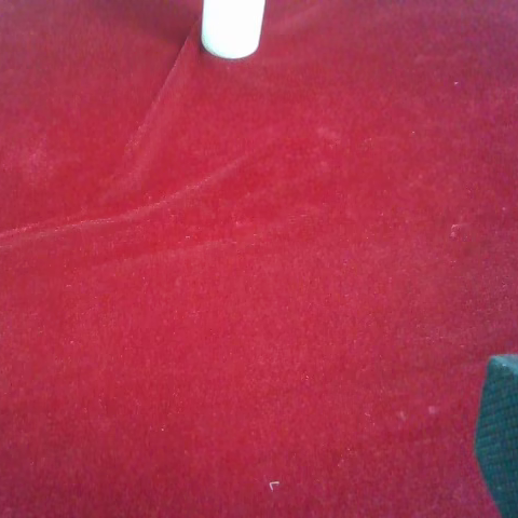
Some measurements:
[INFO] end effector lateral offset to the tall white candle (millimeters; positive means right): +35
[INFO] fingertip plane to the tall white candle (millimeters): 447
[INFO] EE-frame vertical error the tall white candle (millimeters; count up as positive): +35
